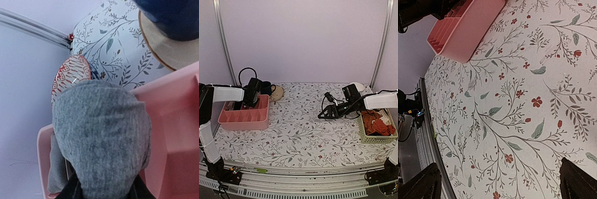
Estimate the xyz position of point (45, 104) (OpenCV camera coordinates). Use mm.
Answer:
(-138, 12, 346)

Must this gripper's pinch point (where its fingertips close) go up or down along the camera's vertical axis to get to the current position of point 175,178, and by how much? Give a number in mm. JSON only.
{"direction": "down", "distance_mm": 45}

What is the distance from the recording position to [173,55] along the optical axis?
148mm

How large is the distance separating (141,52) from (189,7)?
11.8cm

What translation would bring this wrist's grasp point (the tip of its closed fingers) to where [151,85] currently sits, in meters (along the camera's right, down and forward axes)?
(0.032, -0.060, 0.001)

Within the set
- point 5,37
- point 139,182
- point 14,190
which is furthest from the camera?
point 5,37

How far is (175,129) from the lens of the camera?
14.7 centimetres

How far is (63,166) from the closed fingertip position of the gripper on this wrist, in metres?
0.111

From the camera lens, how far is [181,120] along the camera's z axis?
5.62 inches

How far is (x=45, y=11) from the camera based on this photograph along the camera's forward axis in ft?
0.995

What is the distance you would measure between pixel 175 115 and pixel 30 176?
0.321 metres

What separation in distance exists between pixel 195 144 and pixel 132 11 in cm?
24.1

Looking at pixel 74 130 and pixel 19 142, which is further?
pixel 19 142

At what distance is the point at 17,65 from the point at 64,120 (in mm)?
318

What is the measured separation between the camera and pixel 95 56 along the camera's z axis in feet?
0.907

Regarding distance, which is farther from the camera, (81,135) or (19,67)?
(19,67)

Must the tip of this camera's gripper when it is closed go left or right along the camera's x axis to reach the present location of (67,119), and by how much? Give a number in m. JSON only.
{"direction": "left", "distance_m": 0.021}

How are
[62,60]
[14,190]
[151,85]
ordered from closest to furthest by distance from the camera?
1. [151,85]
2. [14,190]
3. [62,60]

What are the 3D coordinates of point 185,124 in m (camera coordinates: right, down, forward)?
(0.098, 0.029, 0.139)

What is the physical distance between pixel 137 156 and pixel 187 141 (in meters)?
0.108

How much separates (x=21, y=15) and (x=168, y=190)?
0.484 metres

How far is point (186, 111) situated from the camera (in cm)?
14.0

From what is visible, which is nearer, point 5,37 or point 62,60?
point 5,37

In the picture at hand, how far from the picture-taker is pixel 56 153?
0.186m

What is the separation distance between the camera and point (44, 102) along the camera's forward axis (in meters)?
0.344

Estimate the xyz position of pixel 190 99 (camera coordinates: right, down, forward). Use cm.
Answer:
(8.8, 0.0, 11.8)

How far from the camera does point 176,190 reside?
0.423 ft
